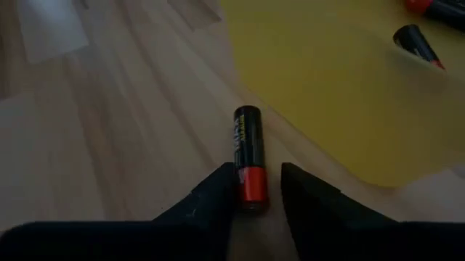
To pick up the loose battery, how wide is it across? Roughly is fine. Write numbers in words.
thirteen millimetres

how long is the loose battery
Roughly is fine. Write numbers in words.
fifty millimetres

